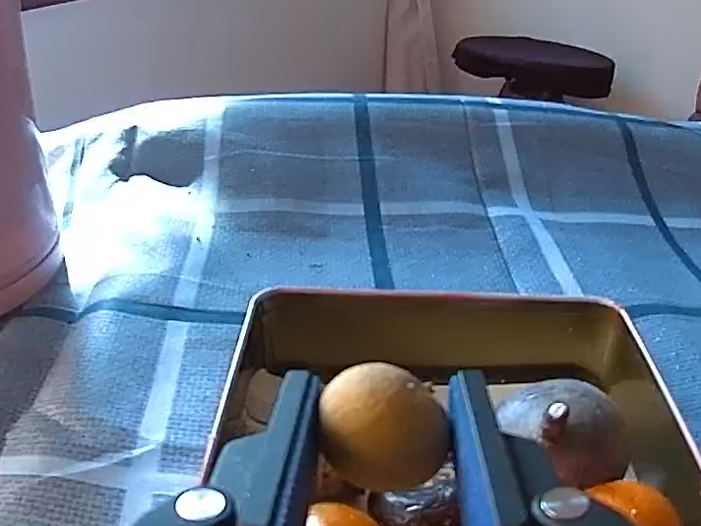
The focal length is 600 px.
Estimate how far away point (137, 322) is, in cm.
27.5
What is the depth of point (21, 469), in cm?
18.8
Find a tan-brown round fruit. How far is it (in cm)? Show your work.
Location: (381, 424)
Edges: (383, 363), (383, 491)
Apparent size = 491 - 363 = 128 px
Real size ≈ 2.4 cm
Depth = focal length * real size / apparent size = 600 * 2.4 / 128 = 11.2 cm
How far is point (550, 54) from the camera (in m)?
2.072
